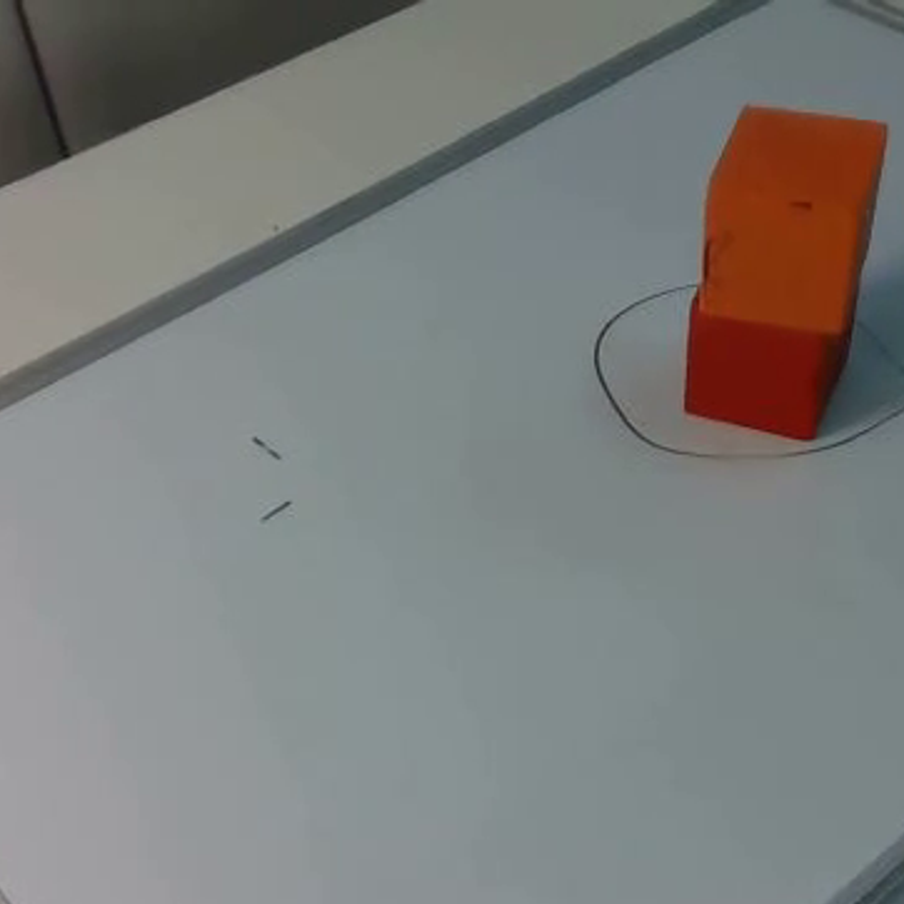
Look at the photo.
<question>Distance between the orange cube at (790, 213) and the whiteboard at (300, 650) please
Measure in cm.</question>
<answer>21.4</answer>
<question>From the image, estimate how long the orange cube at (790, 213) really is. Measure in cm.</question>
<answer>10.9</answer>
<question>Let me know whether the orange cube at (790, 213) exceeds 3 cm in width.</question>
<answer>yes</answer>
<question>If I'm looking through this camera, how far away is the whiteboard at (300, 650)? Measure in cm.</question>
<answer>51.3</answer>
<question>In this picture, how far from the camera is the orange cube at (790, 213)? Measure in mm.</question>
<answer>490</answer>
